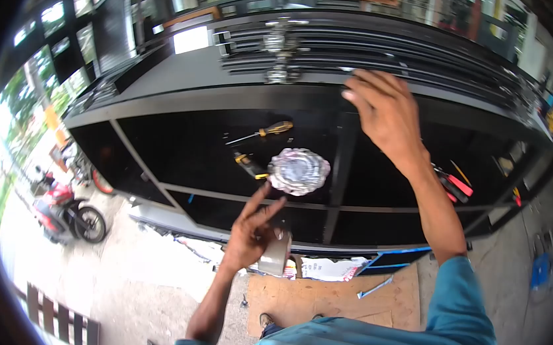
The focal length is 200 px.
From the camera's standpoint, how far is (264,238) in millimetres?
338

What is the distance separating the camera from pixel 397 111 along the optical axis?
0.194m

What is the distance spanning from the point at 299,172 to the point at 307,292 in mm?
1085

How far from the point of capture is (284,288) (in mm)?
1260

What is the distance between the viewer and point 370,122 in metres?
0.226

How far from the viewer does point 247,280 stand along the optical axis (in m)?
1.319

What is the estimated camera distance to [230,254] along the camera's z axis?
0.998 ft

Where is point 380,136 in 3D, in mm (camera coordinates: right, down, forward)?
(124, -42, 219)

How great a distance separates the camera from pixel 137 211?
105.7 centimetres

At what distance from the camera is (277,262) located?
1.103ft

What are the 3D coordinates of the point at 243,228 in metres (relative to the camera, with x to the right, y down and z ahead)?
(-0.052, 0.088, 0.310)

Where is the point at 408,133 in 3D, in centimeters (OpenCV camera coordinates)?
(15.8, -4.6, 20.2)

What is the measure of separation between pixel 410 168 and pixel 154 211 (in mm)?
1127

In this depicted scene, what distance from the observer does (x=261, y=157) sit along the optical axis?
0.617 m

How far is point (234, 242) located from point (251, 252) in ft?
0.104
